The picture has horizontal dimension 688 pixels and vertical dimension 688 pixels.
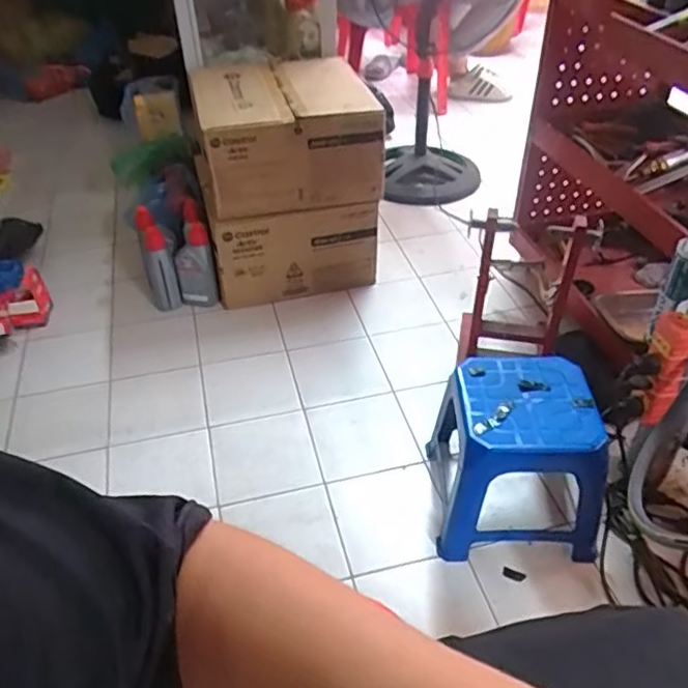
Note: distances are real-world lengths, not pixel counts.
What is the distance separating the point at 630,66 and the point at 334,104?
0.767 meters

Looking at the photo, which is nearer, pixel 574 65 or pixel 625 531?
pixel 625 531

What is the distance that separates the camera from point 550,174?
176.5cm

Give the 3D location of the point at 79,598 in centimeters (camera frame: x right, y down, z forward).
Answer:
(-10.1, 9.7, 24.4)

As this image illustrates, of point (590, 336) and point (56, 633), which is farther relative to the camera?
point (590, 336)

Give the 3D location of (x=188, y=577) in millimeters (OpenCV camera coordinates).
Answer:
(-70, 104, 284)

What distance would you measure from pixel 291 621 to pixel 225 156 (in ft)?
4.382

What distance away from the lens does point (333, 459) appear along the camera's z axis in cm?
131.1

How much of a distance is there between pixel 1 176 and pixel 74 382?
3.793ft

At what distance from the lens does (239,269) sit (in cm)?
165.7

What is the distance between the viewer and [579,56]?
5.146ft

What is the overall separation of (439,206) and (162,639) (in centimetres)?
212.2

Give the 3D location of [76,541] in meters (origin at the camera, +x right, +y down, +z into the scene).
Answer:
(-0.109, 0.080, 0.258)

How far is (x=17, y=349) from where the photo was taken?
1610 millimetres

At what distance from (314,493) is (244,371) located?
0.400 metres

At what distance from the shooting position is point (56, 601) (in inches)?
9.41

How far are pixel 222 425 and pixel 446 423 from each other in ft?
1.559

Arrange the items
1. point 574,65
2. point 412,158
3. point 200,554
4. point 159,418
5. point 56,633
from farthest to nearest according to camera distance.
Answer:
point 412,158
point 574,65
point 159,418
point 200,554
point 56,633

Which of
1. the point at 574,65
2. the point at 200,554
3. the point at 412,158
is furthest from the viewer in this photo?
the point at 412,158

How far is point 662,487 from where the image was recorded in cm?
124.5

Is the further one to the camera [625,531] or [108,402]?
[108,402]

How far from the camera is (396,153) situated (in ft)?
8.206

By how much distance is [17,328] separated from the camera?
168.5 centimetres
